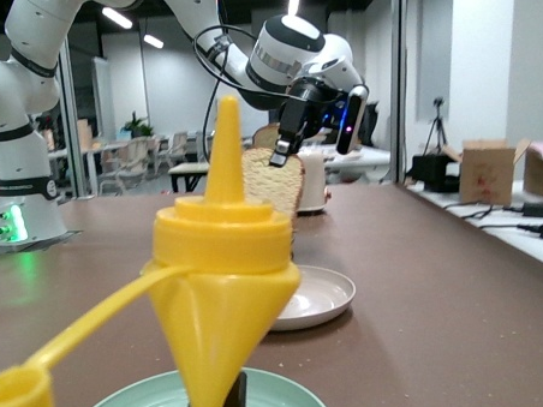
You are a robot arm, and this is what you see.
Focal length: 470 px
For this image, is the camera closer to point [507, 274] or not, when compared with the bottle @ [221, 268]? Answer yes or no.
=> No
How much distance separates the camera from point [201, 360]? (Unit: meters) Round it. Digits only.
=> 0.11
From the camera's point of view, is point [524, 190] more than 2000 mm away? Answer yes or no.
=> No
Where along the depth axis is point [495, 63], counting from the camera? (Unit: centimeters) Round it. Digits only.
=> 293
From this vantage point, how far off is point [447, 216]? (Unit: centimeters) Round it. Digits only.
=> 113
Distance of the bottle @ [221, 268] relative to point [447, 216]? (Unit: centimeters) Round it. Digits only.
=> 111
